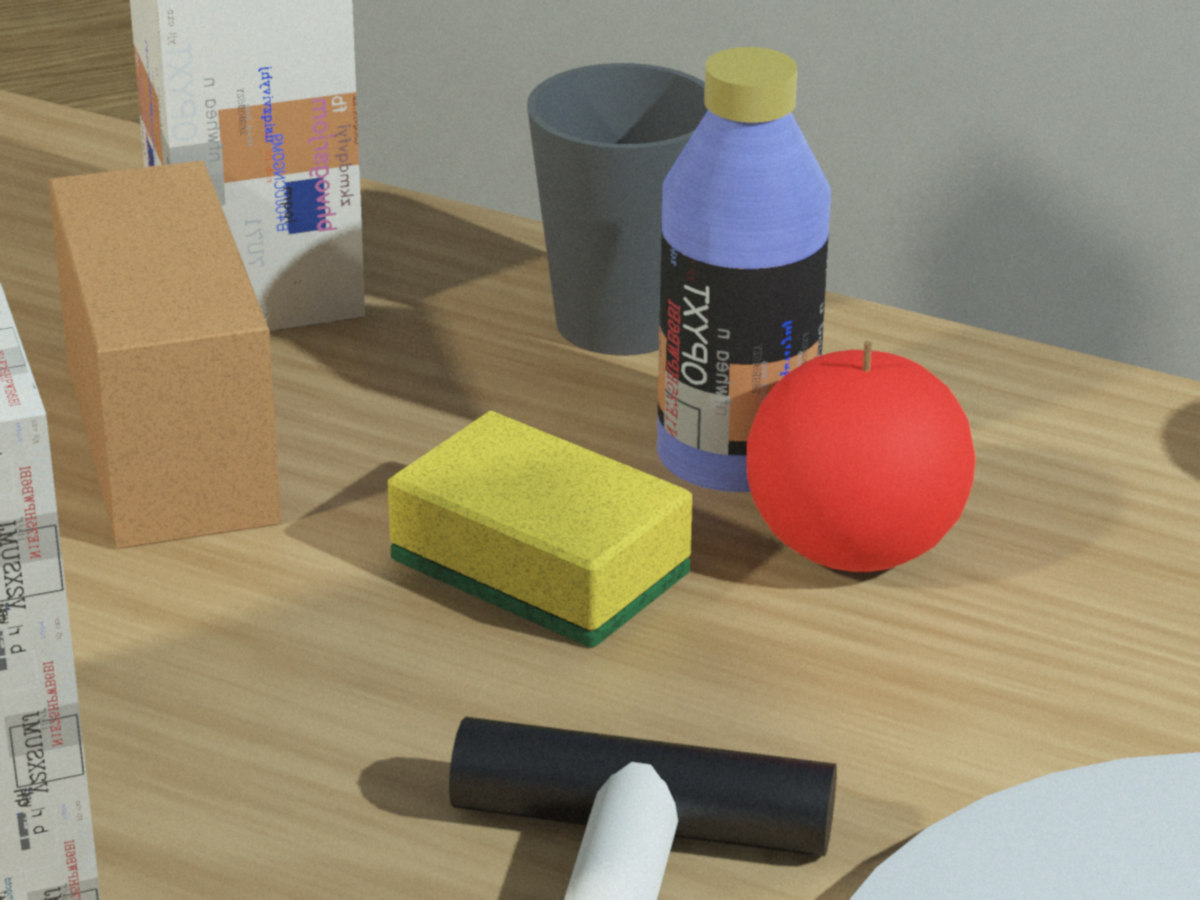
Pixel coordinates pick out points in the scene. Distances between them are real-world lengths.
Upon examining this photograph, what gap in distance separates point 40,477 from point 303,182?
40.9 centimetres

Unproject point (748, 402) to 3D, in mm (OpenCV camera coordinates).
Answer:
(50, -16, 979)

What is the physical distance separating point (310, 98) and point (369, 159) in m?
0.536

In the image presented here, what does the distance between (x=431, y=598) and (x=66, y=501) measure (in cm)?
14.0

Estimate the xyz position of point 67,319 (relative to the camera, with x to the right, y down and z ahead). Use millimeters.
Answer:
(-191, -47, 1035)

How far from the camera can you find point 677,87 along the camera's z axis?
1.072 metres

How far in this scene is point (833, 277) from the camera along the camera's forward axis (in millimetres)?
1478

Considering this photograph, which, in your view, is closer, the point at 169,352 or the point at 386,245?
the point at 169,352

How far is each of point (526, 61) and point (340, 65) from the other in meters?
0.466

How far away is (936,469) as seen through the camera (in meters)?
0.922

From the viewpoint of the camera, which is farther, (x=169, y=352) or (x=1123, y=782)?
(x=169, y=352)

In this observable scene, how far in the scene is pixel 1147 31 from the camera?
1.333 m

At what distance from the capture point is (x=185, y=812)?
0.852 meters

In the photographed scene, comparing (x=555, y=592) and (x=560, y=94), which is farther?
(x=560, y=94)

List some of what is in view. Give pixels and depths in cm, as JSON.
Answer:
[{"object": "box", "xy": [166, 353], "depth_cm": 93.3}, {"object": "hammer", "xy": [639, 797], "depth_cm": 81.9}]

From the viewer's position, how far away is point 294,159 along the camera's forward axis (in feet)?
3.460

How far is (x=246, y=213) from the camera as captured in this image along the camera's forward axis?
3.477ft

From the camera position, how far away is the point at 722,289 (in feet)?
3.140
